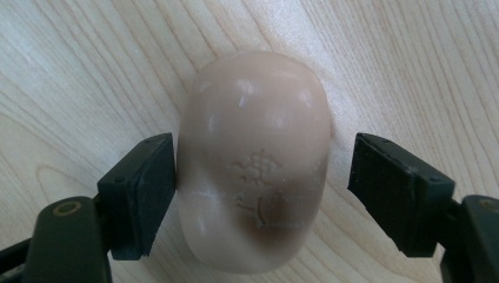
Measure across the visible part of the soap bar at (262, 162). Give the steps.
Real size ≈ 5.0 cm
Endpoints: (178, 162), (327, 162)
Apparent size = 327 − 178 = 149 px
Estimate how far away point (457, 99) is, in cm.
11.0
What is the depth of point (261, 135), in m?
0.075
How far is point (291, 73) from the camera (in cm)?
7.8
